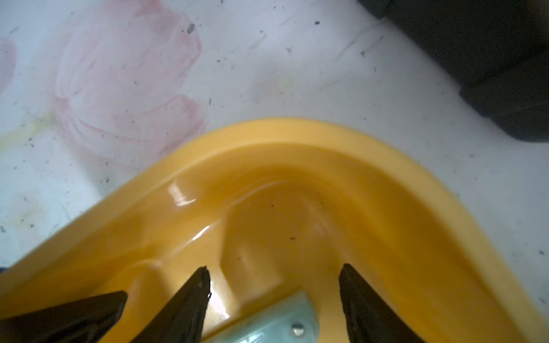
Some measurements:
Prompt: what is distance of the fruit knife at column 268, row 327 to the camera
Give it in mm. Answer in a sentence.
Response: The fruit knife at column 268, row 327 sits 100 mm from the camera.

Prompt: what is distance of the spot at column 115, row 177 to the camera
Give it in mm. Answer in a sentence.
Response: The spot at column 115, row 177 sits 121 mm from the camera.

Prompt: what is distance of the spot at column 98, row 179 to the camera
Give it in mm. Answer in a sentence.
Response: The spot at column 98, row 179 sits 123 mm from the camera.

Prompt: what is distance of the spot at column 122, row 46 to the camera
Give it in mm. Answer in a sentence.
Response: The spot at column 122, row 46 sits 125 mm from the camera.

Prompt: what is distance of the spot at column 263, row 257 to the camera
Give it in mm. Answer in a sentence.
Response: The spot at column 263, row 257 sits 108 mm from the camera.

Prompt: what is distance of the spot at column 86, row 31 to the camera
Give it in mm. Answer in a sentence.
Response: The spot at column 86, row 31 sits 128 mm from the camera.

